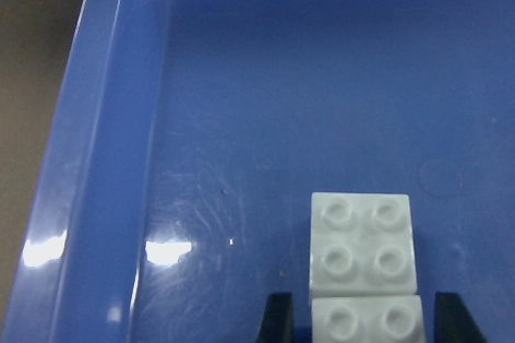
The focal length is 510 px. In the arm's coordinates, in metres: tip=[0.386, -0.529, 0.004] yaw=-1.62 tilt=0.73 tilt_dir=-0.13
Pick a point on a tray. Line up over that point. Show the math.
Tray: pixel (460, 55)
Spot straight below the gripper: (364, 323)
Gap right in the picture ≈ 0.050 m
Gap up in the picture ≈ 0.119 m
Picture right, in the arm's axes = (cos(yaw), sin(yaw)) = (cos(-1.62), sin(-1.62)) = (-0.049, -0.999)
Picture up, in the arm's axes = (-sin(yaw), cos(yaw)) = (0.999, -0.049)
Move = gap right × picture right + gap up × picture up = 0.050 × (-0.049, -0.999) + 0.119 × (0.999, -0.049) = (0.116, -0.056) m
New position = tip + move = (0.386, -0.529) + (0.116, -0.056) = (0.502, -0.585) m
Distance to move = √(0.116² + (-0.056)²) = 0.129 m
Already lined up (within 0.02 m)? 0.129 ≥ 0.02, so no
